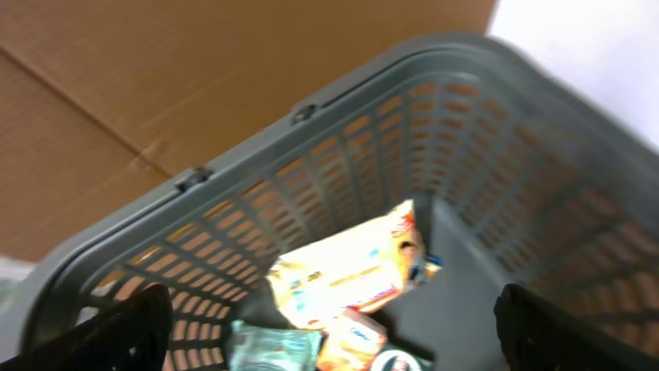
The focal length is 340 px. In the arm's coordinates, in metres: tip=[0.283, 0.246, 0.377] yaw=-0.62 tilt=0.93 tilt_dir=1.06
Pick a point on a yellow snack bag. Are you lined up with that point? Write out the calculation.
Yellow snack bag: pixel (346, 272)
Spot straight below the gripper: (371, 341)
Gap right in the picture ≈ -0.027 m
Gap up in the picture ≈ 0.076 m
Picture right, in the arm's axes = (cos(yaw), sin(yaw)) = (cos(-0.62), sin(-0.62)) = (0.814, -0.581)
Picture up, in the arm's axes = (-sin(yaw), cos(yaw)) = (0.581, 0.814)
Move = gap right × picture right + gap up × picture up = -0.027 × (0.814, -0.581) + 0.076 × (0.581, 0.814) = (0.022, 0.078) m
Target = tip + move = (0.283, 0.246) + (0.022, 0.078) = (0.305, 0.324) m
Distance to move = √(0.022² + 0.078²) = 0.081 m
Lined up (within 0.02 m)? 0.081 ≥ 0.02, so no
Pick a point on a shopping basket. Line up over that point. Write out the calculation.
Shopping basket: pixel (445, 128)
Spot straight below the gripper: (371, 341)
Gap right in the picture ≈ 0.090 m
Gap up in the picture ≈ 0.199 m
Picture right, in the arm's axes = (cos(yaw), sin(yaw)) = (cos(-0.62), sin(-0.62)) = (0.814, -0.581)
Picture up, in the arm's axes = (-sin(yaw), cos(yaw)) = (0.581, 0.814)
Move = gap right × picture right + gap up × picture up = 0.090 × (0.814, -0.581) + 0.199 × (0.581, 0.814) = (0.189, 0.110) m
Target = tip + move = (0.283, 0.246) + (0.189, 0.110) = (0.472, 0.356) m
Distance to move = √(0.189² + 0.110²) = 0.219 m
Already lined up (within 0.02 m)? 0.219 ≥ 0.02, so no
